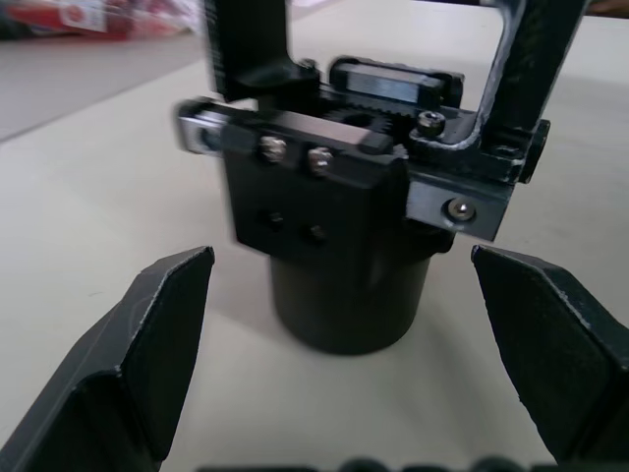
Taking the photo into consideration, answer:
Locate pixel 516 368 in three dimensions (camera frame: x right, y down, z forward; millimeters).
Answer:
(42, 28, 81)

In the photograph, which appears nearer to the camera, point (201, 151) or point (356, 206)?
point (356, 206)

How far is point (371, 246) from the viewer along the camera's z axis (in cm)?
7.3

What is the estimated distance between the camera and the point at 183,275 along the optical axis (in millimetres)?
83

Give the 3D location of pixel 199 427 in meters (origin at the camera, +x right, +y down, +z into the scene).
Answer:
(-0.029, 0.047, 0.094)

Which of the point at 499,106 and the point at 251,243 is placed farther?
the point at 251,243

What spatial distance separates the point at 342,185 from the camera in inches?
2.61

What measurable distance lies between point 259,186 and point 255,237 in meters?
0.013

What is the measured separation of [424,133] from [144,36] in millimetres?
384

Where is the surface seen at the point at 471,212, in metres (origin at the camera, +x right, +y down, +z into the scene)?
(0.028, -0.004, 0.069)

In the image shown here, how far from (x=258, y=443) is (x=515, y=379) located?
6.0 centimetres

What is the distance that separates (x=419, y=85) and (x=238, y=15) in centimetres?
4.3

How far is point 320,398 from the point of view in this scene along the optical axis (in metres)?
0.101

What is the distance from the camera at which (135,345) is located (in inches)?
2.39

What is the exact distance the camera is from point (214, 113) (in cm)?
8.4

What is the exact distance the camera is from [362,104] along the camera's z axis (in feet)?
0.304

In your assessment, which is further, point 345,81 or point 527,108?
point 345,81

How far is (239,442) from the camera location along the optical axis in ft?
0.300

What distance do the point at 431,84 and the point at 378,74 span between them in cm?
1.3

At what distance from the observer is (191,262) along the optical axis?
89mm

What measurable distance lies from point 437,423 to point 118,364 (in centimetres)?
7.6
